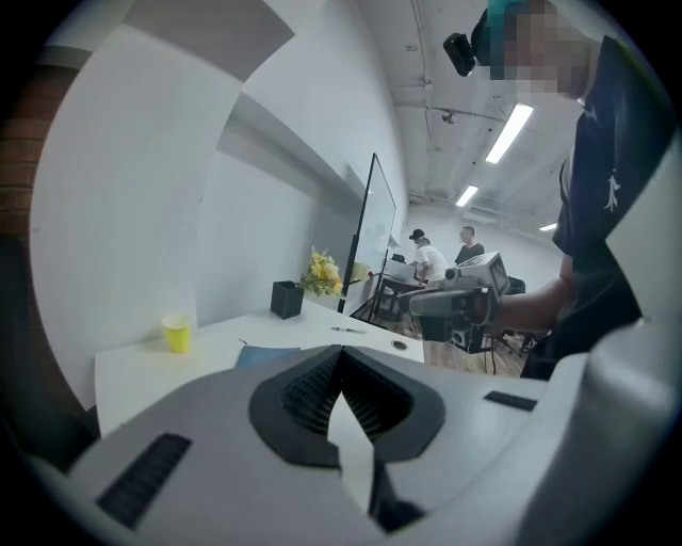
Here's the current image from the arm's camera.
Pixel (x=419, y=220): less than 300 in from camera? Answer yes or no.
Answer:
Yes
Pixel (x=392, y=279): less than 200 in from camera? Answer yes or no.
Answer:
Yes
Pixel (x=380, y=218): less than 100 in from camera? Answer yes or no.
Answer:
Yes
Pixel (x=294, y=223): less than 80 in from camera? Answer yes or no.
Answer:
Yes
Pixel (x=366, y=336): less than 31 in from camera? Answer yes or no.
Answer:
Yes
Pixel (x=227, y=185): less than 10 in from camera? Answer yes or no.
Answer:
No
